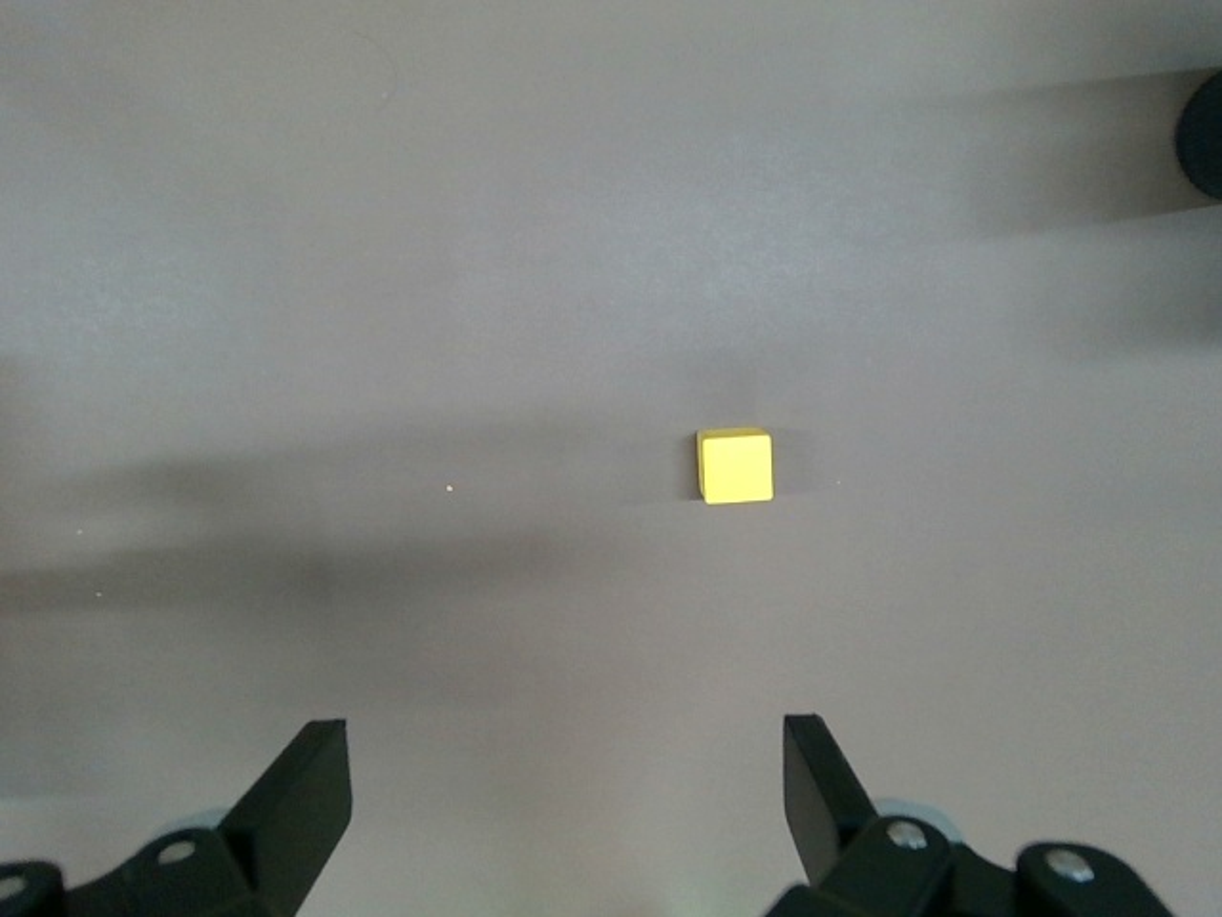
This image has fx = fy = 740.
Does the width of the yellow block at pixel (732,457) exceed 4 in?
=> nope
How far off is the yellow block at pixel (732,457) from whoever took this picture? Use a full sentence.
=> The camera is separated from the yellow block at pixel (732,457) by 54.3 cm.
